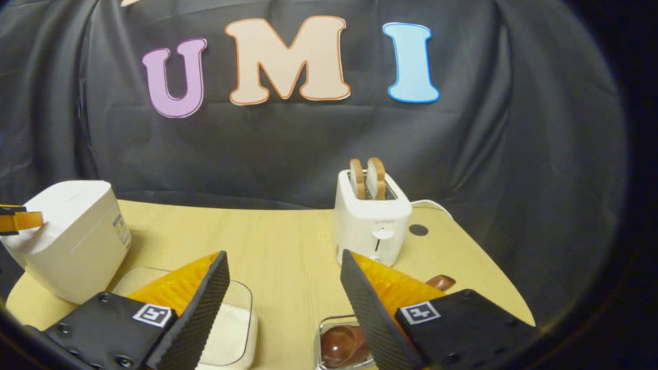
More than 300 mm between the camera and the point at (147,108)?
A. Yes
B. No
A. Yes

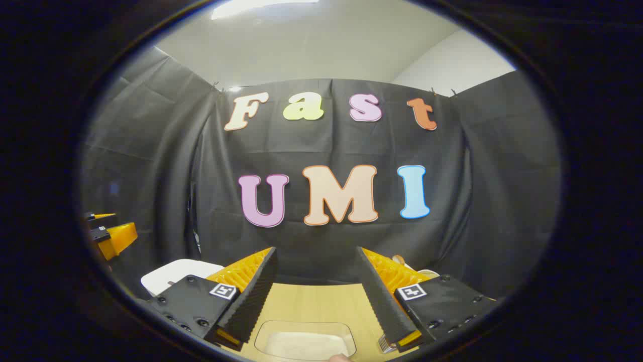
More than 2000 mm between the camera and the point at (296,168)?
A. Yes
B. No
B. No

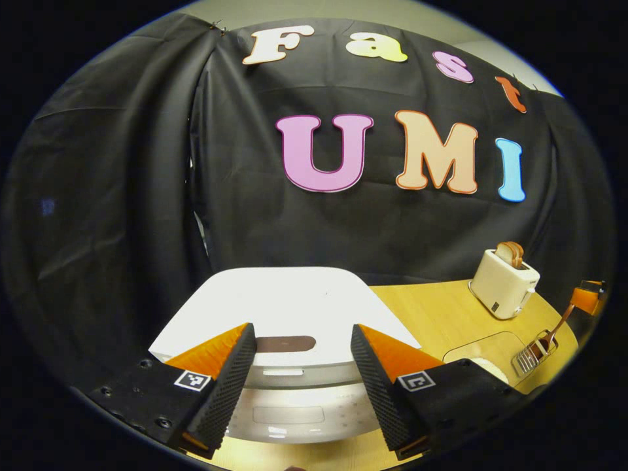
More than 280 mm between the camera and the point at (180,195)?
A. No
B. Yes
B. Yes

